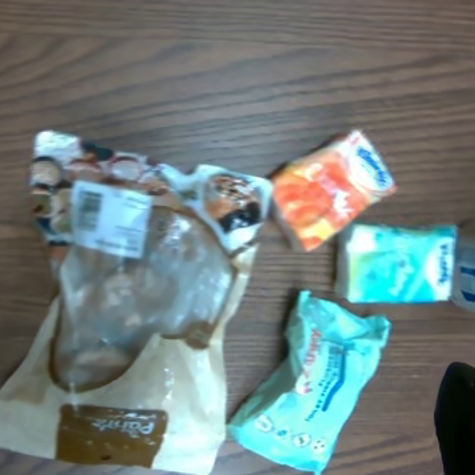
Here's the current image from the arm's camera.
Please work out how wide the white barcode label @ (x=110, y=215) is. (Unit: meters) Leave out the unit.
0.046
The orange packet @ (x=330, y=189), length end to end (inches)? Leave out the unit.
3.1
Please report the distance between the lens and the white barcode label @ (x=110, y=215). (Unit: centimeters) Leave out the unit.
25.7
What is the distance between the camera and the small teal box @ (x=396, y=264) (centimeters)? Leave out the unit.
28.0
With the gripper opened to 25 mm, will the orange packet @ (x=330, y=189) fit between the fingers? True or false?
False.
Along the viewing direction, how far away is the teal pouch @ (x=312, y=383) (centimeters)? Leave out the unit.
27.5
